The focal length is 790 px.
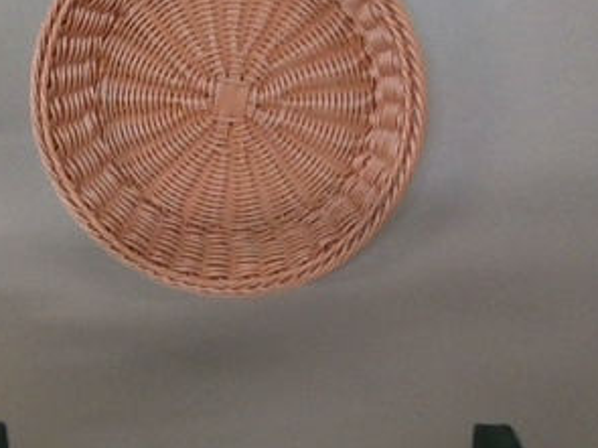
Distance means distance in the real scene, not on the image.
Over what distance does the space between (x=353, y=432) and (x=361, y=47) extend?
33.2cm

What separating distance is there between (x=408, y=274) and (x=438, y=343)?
6.7 centimetres

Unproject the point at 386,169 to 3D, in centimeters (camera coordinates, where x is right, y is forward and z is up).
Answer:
(6.6, 59.2, 4.2)

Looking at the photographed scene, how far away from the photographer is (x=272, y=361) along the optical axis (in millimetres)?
682

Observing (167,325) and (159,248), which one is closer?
(159,248)

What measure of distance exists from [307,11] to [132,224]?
21.6 cm

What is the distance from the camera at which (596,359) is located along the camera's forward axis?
0.67 m

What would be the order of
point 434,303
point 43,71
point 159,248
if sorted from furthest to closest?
point 434,303 → point 159,248 → point 43,71

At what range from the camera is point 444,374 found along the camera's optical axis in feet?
2.23

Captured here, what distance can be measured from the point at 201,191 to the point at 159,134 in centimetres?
5.7

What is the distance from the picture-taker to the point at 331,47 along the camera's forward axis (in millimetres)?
604

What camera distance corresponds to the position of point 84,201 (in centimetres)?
60.8

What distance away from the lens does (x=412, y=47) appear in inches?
22.07

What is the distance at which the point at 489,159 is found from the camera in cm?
63.3

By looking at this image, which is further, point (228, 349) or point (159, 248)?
point (228, 349)

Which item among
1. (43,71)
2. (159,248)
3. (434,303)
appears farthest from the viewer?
(434,303)

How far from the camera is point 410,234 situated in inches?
25.61

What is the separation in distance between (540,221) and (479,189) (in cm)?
5.8

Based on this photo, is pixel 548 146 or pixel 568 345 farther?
pixel 568 345

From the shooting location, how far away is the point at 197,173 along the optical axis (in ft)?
2.08

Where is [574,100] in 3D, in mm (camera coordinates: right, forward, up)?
(220, 619, 99)

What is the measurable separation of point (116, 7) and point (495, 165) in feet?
1.06

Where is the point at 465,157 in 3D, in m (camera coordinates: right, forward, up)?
(0.134, 0.634, 0.054)
